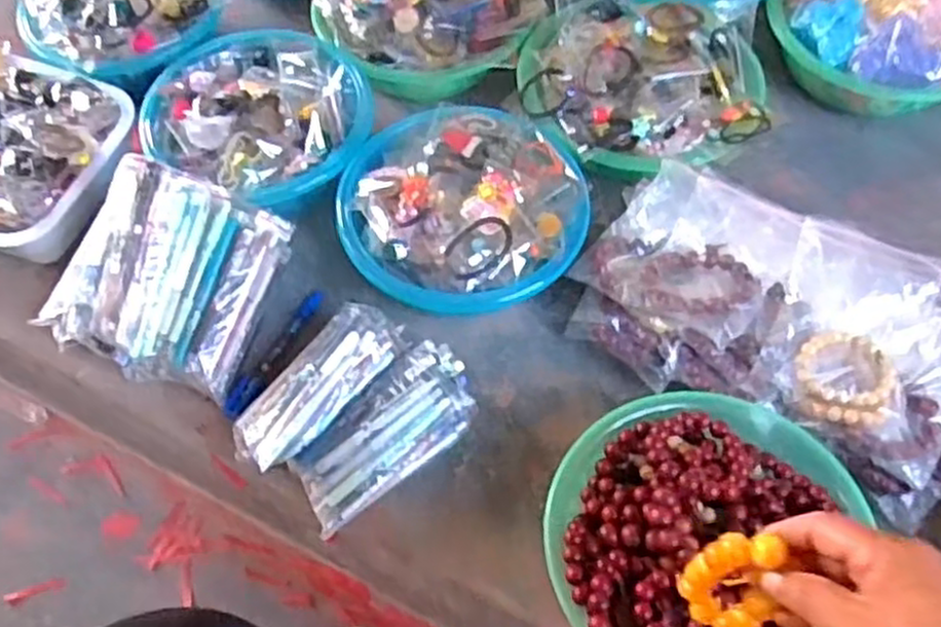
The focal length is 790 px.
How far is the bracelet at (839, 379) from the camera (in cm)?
63.5
